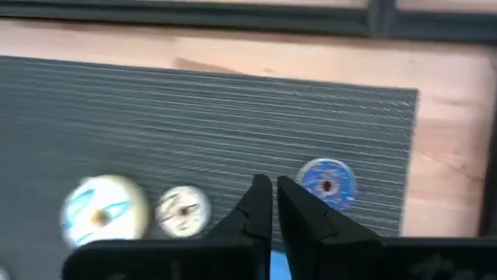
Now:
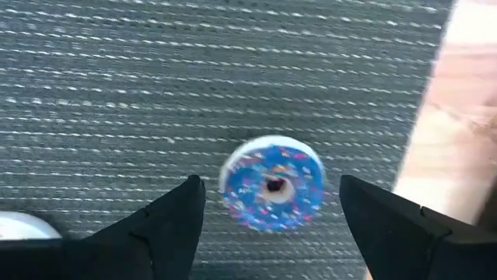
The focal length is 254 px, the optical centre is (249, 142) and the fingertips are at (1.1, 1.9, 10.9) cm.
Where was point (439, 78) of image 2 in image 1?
[419, 137]
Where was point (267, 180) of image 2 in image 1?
[320, 181]
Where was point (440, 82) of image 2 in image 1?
[421, 139]
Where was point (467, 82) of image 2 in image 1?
[439, 140]
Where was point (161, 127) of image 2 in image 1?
[267, 151]
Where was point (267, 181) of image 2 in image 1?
[320, 181]
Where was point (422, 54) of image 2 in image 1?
[406, 124]
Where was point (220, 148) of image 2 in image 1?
[295, 164]
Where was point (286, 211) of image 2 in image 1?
[333, 199]
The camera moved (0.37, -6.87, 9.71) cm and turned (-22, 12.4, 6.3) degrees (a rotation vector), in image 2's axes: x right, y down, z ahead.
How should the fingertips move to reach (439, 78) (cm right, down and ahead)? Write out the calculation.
Match in image 1: (419, 137)
Lens distortion: small
With the camera's turn undone = (419, 137) rotated by (22, -12.4, -6.3) degrees = (353, 24)
Shift in x = 353 - 439 = -86 px
Pixels from centre = 353 - 249 = 104 px
Depth = (focal length * move right - pixels from centre * move ahead) / shift = (254 * 0.37 - 104 * 9.71) / (-86) = (93.98 - 1009.84) / (-86) = -915.86 / (-86) = 10.6 cm
Right of the camera = (x - centre x) * depth / focal length = (439 - 249) * 10.6 / 254 = 7.9 cm
Down from the camera = (y - centre y) * depth / focal length = (78 - 142) * 10.6 / 254 = -2.7 cm
From the fingertips = (right, down, depth) - fingertips = (7.9, -2.7, 10.6) - (1.1, 1.9, 10.9) = (6.8, -4.6, -0.3) cm
Would the fingertips close on that exact spot? no
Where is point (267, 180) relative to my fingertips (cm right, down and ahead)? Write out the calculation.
Match in image 1: (320, 181)
Lens distortion: small
With the camera's turn undone = (320, 181) rotated by (22, -12.4, -6.3) degrees = (262, 77)
Shift in y = 77 - 180 = -103 px
Pixels from centre = 77 - 142 = -65 px
Depth = (focal length * move down - pixels from centre * move ahead) / shift = (254 * (-6.87) - (-65) * 9.71) / (-103) = (-1744.98 - (-631.15)) / (-103) = -1113.83 / (-103) = 10.8 cm
Right of the camera = (x - centre x) * depth / focal length = (267 - 249) * 10.8 / 254 = 0.8 cm
Down from the camera = (y - centre y) * depth / focal length = (180 - 142) * 10.8 / 254 = 1.6 cm
From the fingertips = (right, down, depth) - fingertips = (0.8, 1.6, 10.8) - (1.1, 1.9, 10.9) = (-0.3, -0.3, -0.1) cm
Would the fingertips close on that exact spot? yes
